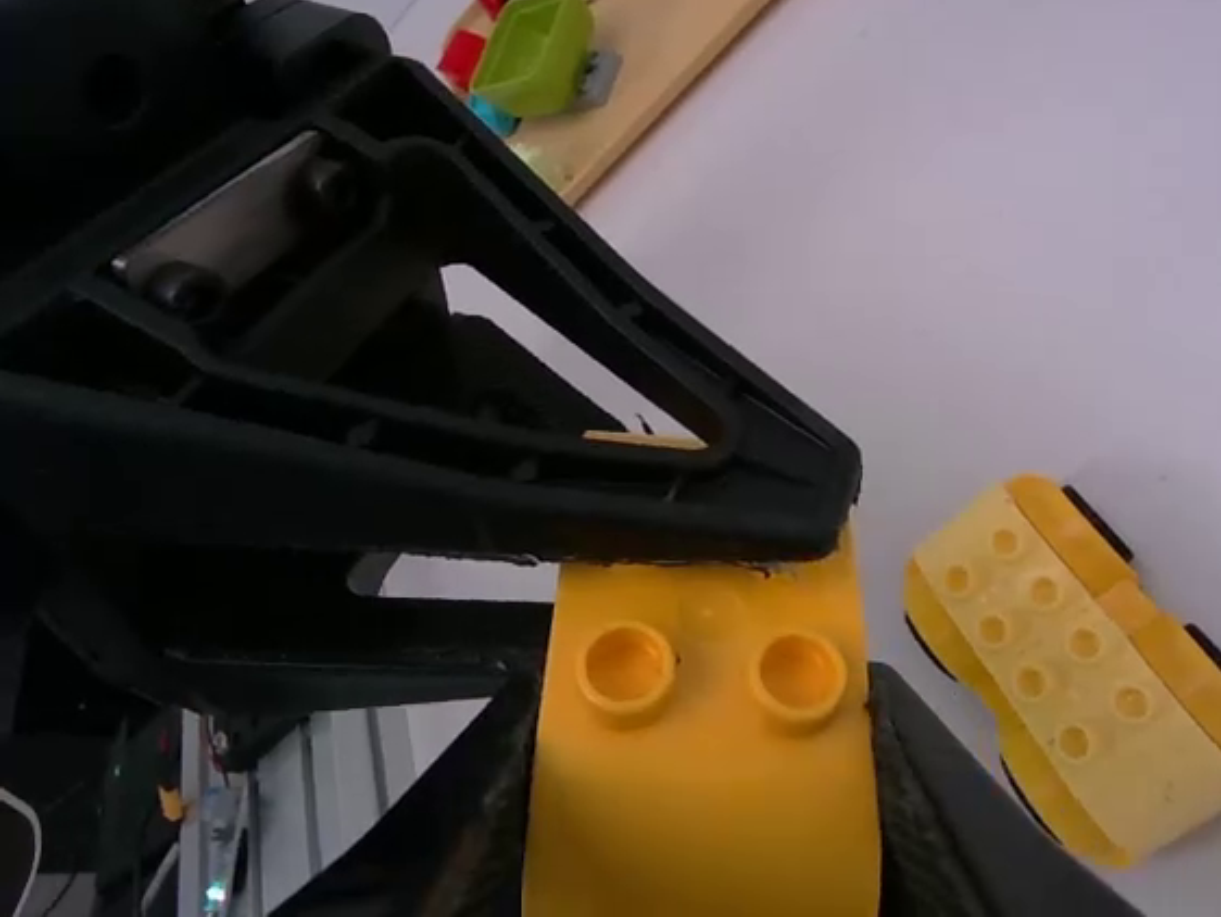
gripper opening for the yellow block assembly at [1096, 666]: 0.052 metres
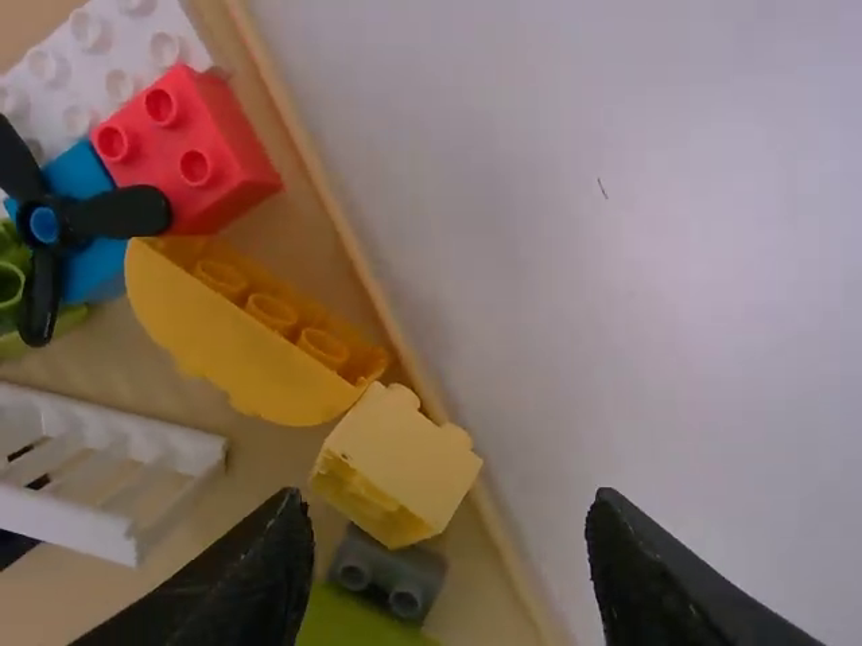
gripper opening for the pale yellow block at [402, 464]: 0.033 metres
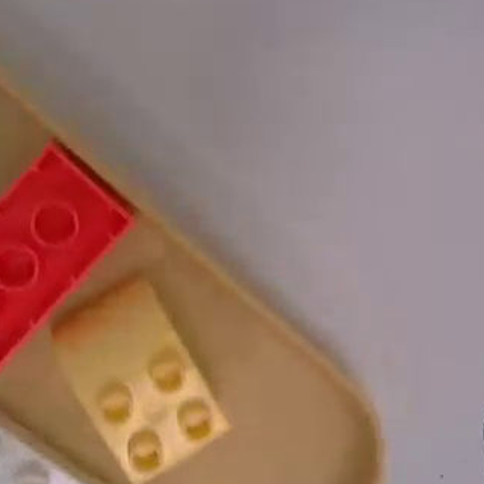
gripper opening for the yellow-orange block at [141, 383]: 0.034 metres
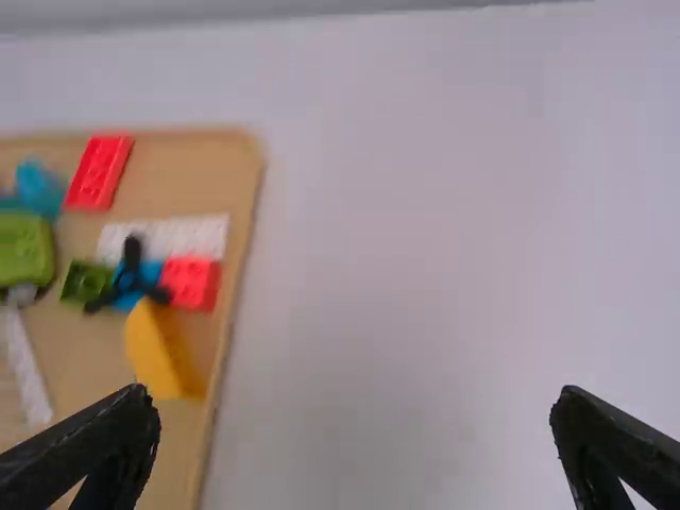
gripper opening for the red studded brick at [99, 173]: 0.035 metres
